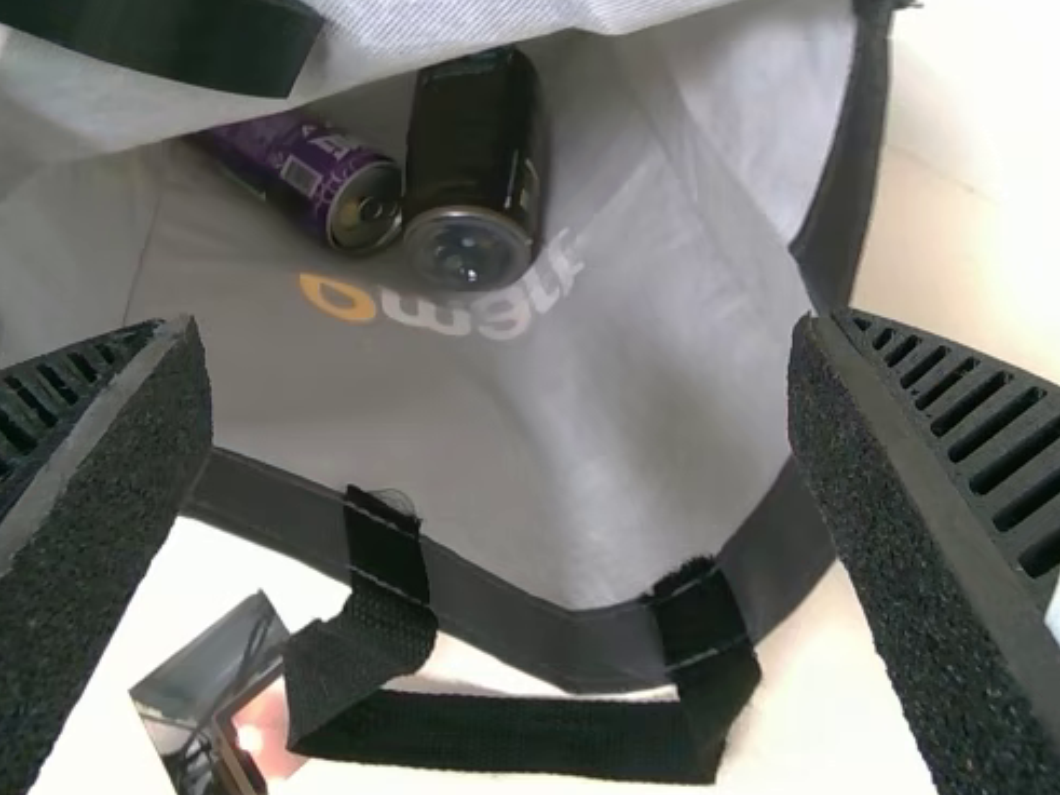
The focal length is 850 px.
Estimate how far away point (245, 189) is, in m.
0.446
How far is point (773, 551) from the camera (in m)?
0.245
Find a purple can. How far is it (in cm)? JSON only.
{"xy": [316, 173], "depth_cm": 40.7}
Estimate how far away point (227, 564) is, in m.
0.359
